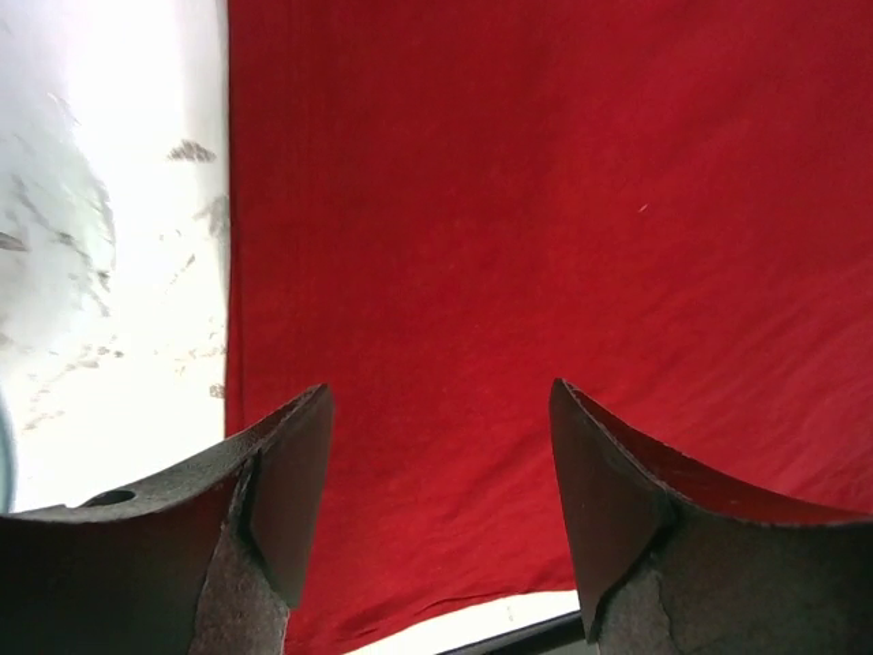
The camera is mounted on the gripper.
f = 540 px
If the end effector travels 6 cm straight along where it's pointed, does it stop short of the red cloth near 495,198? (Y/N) Y
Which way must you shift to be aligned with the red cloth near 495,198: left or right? Easy: right.
